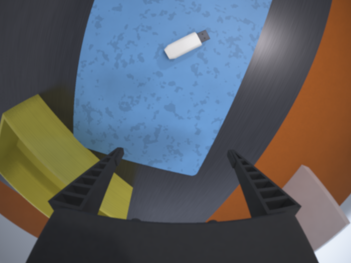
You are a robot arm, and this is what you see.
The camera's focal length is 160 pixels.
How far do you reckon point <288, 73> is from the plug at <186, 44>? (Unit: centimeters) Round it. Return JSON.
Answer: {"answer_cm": 15}
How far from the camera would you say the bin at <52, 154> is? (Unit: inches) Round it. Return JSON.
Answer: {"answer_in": 7}
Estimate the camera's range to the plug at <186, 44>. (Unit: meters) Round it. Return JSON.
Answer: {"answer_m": 0.16}
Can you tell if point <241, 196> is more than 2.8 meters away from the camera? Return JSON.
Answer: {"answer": false}
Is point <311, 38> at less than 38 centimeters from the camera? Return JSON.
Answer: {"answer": true}
